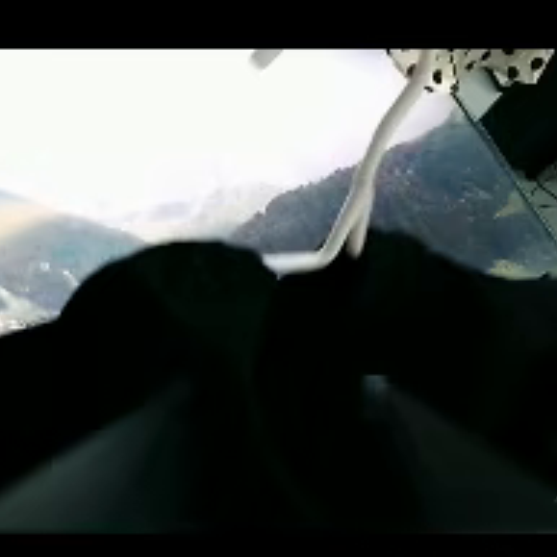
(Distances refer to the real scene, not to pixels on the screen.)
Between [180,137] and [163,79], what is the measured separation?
103mm

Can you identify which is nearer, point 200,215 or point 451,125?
point 200,215

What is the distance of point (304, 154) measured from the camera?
1003 mm

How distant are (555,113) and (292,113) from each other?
162.1cm

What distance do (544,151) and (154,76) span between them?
6.241 ft

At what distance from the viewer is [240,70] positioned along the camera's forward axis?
41.01 inches

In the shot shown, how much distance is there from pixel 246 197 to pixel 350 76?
0.373 metres

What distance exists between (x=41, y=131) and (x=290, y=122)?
0.367 metres

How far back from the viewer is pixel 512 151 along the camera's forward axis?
2.526m

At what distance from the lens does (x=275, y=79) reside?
106.6cm

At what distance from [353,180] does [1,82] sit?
0.487 meters

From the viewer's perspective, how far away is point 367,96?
1.147 metres

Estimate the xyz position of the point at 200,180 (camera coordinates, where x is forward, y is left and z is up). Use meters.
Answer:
(0.888, 0.100, 0.125)

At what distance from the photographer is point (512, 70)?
1430mm

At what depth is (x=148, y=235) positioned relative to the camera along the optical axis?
805 mm

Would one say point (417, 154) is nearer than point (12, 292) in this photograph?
No

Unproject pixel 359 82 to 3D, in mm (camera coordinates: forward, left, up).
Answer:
(1158, -133, 324)

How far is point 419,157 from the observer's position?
3.666 feet

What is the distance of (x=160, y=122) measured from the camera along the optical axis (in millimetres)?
912

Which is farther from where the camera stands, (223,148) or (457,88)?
(457,88)

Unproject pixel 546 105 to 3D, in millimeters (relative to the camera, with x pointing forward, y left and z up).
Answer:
(2359, -897, 579)
